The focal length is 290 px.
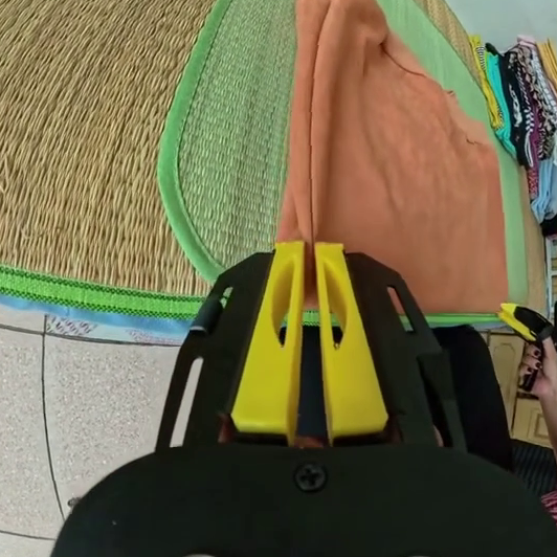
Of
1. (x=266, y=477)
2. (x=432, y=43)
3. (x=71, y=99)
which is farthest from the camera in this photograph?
(x=432, y=43)

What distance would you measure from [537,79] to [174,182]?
126.3cm

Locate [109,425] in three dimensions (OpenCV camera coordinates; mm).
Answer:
(-514, 444, 751)

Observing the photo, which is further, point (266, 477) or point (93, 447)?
point (93, 447)

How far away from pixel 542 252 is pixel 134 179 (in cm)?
221.6

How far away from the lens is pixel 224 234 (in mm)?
249

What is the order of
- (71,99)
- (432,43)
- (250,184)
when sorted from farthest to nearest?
(432,43) > (250,184) > (71,99)

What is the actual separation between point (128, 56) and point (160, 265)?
193 mm

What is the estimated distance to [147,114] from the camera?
0.704 feet

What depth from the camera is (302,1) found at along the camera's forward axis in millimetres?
279

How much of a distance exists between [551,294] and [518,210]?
0.957 metres

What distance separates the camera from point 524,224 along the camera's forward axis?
106.7 cm

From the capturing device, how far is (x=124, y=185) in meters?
0.208

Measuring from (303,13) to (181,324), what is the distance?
39.2 centimetres

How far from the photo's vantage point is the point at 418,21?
1.756 ft

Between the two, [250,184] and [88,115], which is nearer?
[88,115]

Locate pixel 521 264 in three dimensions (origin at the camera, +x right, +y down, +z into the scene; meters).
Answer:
(1.019, -0.039, 0.962)

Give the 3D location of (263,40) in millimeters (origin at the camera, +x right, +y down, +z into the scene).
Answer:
(-26, -279, 276)

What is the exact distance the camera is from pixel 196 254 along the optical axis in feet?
0.769

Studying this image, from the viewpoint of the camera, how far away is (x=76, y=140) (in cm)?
18.3

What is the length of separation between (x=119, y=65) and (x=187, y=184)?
0.430 ft

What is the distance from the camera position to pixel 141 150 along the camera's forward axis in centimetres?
21.4
